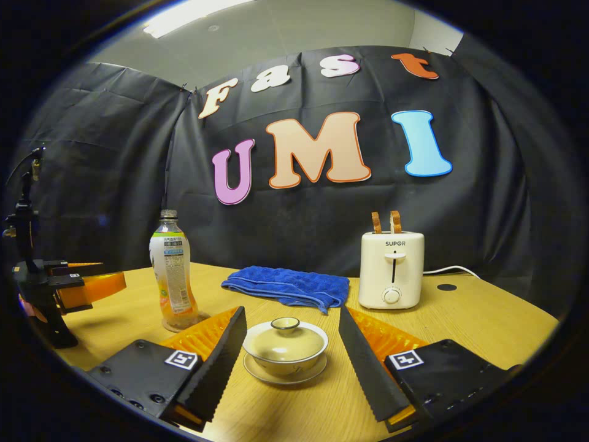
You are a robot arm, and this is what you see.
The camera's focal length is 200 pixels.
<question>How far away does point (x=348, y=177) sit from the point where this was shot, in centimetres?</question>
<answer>68.7 cm</answer>
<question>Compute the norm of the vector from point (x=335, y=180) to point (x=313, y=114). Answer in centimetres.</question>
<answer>35.1 cm</answer>
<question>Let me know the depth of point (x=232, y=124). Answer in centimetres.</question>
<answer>90.4 cm</answer>
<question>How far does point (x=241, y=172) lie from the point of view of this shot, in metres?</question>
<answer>0.874 m</answer>
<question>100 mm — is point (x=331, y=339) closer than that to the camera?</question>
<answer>no</answer>
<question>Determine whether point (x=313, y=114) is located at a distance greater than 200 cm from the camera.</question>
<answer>no</answer>
